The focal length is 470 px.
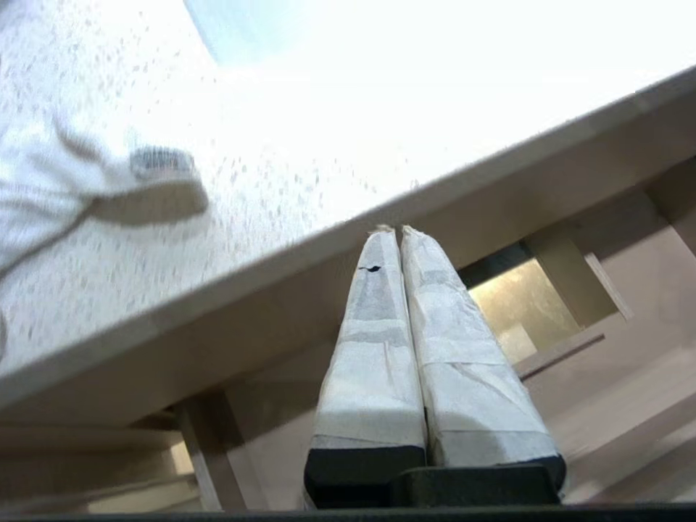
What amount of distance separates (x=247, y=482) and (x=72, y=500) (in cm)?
28.3

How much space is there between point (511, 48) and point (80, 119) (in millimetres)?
267

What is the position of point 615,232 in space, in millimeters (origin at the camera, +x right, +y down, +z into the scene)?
(504, -54, 866)

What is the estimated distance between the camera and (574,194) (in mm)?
522

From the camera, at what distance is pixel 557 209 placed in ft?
1.838

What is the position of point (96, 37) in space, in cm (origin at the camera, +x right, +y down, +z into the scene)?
(-17.2, -15.3, 32.2)

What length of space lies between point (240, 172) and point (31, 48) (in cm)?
18.1

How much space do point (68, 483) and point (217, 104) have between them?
455 mm

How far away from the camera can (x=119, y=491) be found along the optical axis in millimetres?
592

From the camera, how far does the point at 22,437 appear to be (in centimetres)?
41.0

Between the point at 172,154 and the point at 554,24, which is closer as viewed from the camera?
the point at 172,154

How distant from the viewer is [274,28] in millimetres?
504

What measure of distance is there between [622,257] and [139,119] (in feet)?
2.788

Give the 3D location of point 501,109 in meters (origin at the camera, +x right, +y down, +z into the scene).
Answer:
(0.096, -0.095, 0.290)

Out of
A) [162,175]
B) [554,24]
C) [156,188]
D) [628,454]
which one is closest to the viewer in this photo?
[162,175]

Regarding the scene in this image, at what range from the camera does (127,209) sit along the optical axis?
10.55 inches

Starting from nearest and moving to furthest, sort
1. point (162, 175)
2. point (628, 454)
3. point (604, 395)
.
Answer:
point (162, 175) → point (628, 454) → point (604, 395)

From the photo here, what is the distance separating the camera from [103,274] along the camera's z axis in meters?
0.254

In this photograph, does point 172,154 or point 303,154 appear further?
point 303,154

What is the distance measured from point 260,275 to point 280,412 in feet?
1.795

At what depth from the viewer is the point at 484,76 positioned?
30.0 centimetres

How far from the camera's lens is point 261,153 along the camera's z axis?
282 millimetres

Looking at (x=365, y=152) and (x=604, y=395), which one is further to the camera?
(x=604, y=395)
